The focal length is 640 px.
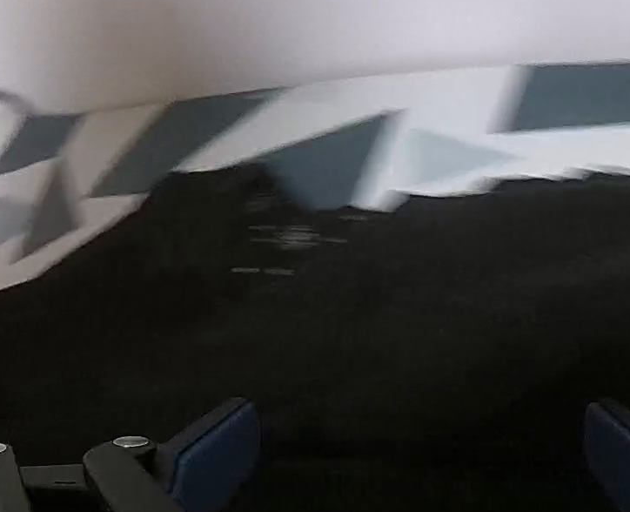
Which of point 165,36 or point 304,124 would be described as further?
point 165,36

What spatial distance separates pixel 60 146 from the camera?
50.0 cm

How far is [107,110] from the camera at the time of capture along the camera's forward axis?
0.522m

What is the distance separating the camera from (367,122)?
14.38 inches

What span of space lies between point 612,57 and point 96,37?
38.4cm

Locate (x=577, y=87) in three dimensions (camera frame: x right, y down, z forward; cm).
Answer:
(14.1, -9.3, 32.8)

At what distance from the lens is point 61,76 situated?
52.7cm

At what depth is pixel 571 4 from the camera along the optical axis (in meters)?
0.336

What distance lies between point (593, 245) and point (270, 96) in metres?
0.275

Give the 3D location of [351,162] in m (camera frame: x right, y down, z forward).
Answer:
(0.018, -0.049, 0.341)

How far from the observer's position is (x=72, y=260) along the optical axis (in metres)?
0.349

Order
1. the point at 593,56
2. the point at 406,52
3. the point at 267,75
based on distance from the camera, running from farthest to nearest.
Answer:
the point at 267,75 > the point at 406,52 > the point at 593,56

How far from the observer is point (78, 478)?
0.293ft

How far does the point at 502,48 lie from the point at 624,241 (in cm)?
20.5

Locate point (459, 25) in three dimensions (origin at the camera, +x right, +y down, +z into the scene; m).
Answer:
(0.085, -0.141, 0.374)

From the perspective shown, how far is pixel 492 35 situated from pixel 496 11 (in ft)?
0.052

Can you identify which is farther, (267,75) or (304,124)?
(267,75)

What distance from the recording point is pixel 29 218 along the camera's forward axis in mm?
426

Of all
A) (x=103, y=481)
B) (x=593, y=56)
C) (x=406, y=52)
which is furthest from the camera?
(x=406, y=52)

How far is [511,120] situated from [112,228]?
0.226 m

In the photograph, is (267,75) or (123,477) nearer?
(123,477)

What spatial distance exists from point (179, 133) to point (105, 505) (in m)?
0.379

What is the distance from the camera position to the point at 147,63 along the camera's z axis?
19.01 inches
